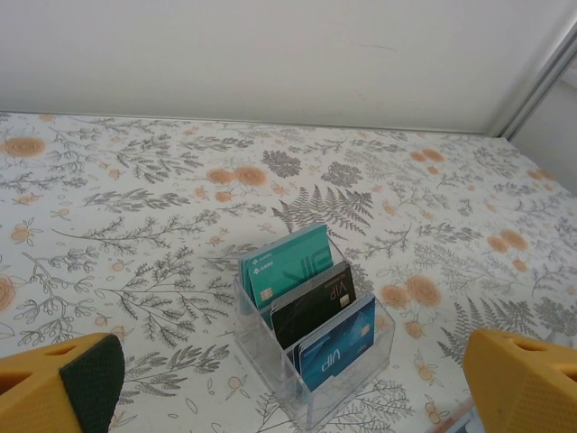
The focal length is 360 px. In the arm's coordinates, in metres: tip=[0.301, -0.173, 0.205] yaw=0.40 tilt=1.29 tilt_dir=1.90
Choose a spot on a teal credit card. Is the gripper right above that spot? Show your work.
Teal credit card: at (289, 263)
Where the gripper would land: below the image
Error right in the image ~ 0.032 m
Error up in the image ~ 0.145 m
Image right, in the arm's axes = (cos(yaw), sin(yaw)) = (cos(0.40), sin(0.40)) = (0.921, 0.389)
Image up, in the arm's axes = (-sin(yaw), cos(yaw)) = (-0.389, 0.921)
Move = error right * image right + error up * image up = 0.032 * (0.921, 0.389) + 0.145 * (-0.389, 0.921) = (-0.027, 0.146) m
New position = tip + move = (0.301, -0.173) + (-0.027, 0.146) = (0.274, -0.027) m
Length of the move = sqrt((-0.027)**2 + 0.146**2) = 0.148 m
Lined up (within 0.02 m)? 0.148 >= 0.02, so no
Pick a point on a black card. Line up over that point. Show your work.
Black card: at (327, 293)
Where the gripper would land: below the image
Error right in the image ~ 0.067 m
Error up in the image ~ 0.129 m
Image right, in the arm's axes = (cos(yaw), sin(yaw)) = (cos(0.40), sin(0.40)) = (0.921, 0.389)
Image up, in the arm's axes = (-sin(yaw), cos(yaw)) = (-0.389, 0.921)
Move = error right * image right + error up * image up = 0.067 * (0.921, 0.389) + 0.129 * (-0.389, 0.921) = (0.012, 0.145) m
New position = tip + move = (0.301, -0.173) + (0.012, 0.145) = (0.313, -0.028) m
Length of the move = sqrt(0.012**2 + 0.145**2) = 0.145 m
Lined up before moving (within 0.02 m)? 0.145 >= 0.02, so no
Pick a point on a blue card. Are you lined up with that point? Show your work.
Blue card: at (345, 337)
Where the gripper would land: below the image
Error right in the image ~ 0.084 m
Error up in the image ~ 0.102 m
Image right, in the arm's axes = (cos(yaw), sin(yaw)) = (cos(0.40), sin(0.40)) = (0.921, 0.389)
Image up, in the arm's axes = (-sin(yaw), cos(yaw)) = (-0.389, 0.921)
Move = error right * image right + error up * image up = 0.084 * (0.921, 0.389) + 0.102 * (-0.389, 0.921) = (0.038, 0.127) m
New position = tip + move = (0.301, -0.173) + (0.038, 0.127) = (0.339, -0.046) m
Length of the move = sqrt(0.038**2 + 0.127**2) = 0.133 m
Lined up (within 0.02 m)? 0.133 >= 0.02, so no
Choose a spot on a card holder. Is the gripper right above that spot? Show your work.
Card holder: at (311, 409)
Where the gripper would land: below the image
Error right in the image ~ 0.056 m
Error up in the image ~ 0.047 m
Image right, in the arm's axes = (cos(yaw), sin(yaw)) = (cos(0.40), sin(0.40)) = (0.921, 0.389)
Image up, in the arm's axes = (-sin(yaw), cos(yaw)) = (-0.389, 0.921)
Move = error right * image right + error up * image up = 0.056 * (0.921, 0.389) + 0.047 * (-0.389, 0.921) = (0.033, 0.065) m
New position = tip + move = (0.301, -0.173) + (0.033, 0.065) = (0.334, -0.108) m
Length of the move = sqrt(0.033**2 + 0.065**2) = 0.073 m
Lined up (within 0.02 m)? 0.073 >= 0.02, so no
